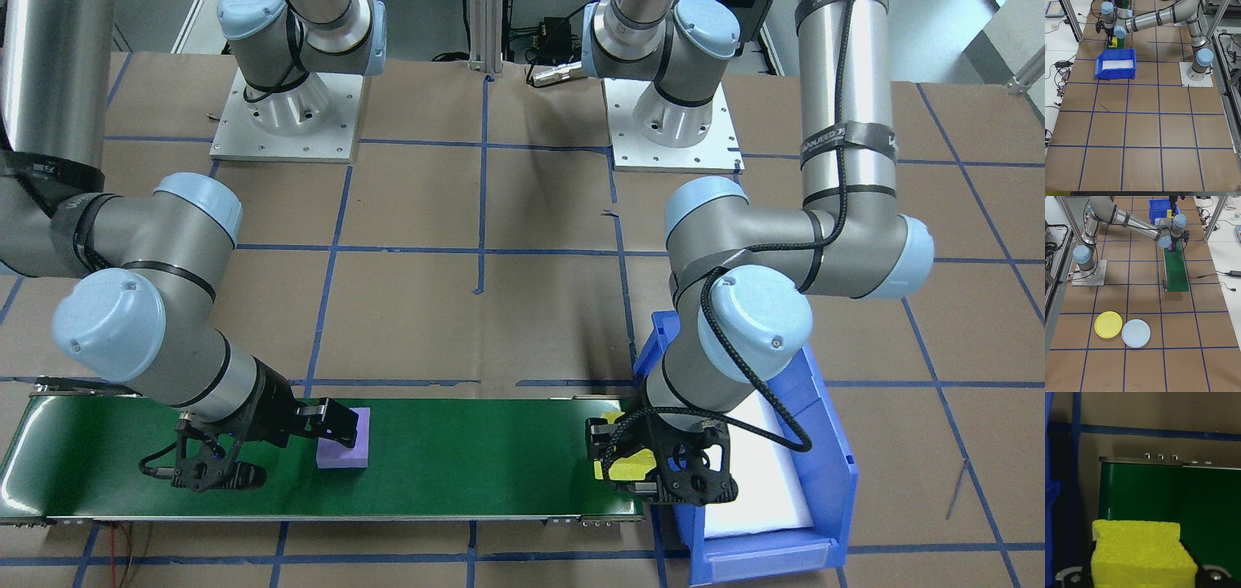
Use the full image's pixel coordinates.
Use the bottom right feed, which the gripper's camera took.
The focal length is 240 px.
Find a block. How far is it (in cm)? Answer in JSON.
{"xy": [1140, 552], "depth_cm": 12.6}
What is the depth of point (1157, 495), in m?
0.235
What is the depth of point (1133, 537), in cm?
14.1
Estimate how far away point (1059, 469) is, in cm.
29.2
